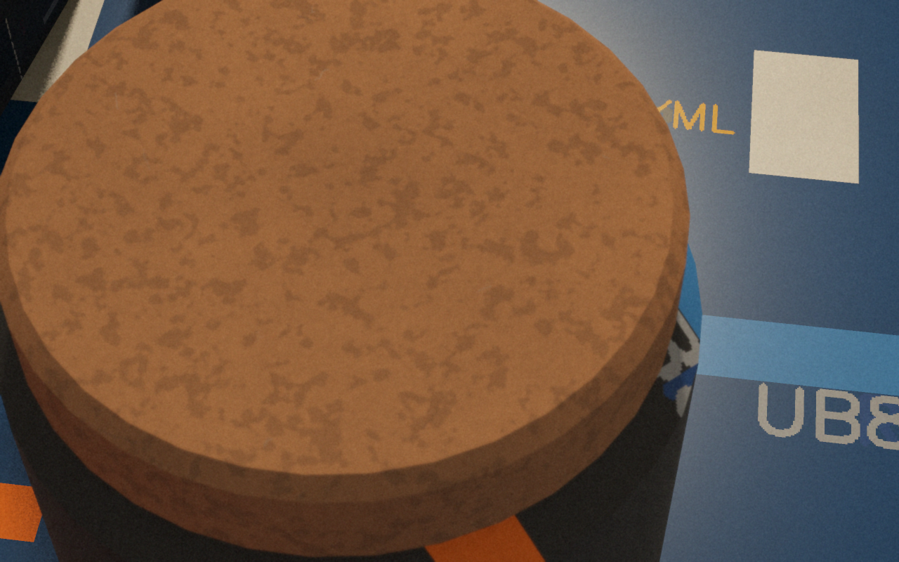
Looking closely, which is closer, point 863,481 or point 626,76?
point 626,76

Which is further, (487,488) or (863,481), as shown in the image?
(863,481)

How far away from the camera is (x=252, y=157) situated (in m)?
0.20

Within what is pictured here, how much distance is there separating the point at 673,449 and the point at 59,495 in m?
0.07

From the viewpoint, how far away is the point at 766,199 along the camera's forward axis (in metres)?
0.39

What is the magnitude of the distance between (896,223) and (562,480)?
0.22m

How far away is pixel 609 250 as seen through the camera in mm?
193

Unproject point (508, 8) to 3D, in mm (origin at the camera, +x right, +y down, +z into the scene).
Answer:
(7, -32, 215)

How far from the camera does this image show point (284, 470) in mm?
177

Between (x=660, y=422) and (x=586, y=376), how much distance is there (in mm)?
22

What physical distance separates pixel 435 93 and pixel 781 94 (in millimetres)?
221

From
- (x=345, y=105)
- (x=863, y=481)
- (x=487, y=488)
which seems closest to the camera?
(x=487, y=488)

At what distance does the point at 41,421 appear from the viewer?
20.0 cm

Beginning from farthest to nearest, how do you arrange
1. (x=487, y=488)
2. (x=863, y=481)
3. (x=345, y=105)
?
1. (x=863, y=481)
2. (x=345, y=105)
3. (x=487, y=488)

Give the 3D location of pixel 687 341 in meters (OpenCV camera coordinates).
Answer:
(0.027, 0.007, 0.209)

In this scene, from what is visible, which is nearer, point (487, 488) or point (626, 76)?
point (487, 488)

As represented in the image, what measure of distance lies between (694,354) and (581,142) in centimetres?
2.8

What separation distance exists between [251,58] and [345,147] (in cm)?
1.8

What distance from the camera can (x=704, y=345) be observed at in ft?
1.22

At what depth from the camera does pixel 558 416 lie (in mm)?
182

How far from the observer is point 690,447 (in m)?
0.36

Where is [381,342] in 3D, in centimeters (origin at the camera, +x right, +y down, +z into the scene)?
(-0.7, 0.6, 18.6)

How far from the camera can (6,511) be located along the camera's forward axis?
1.142 ft
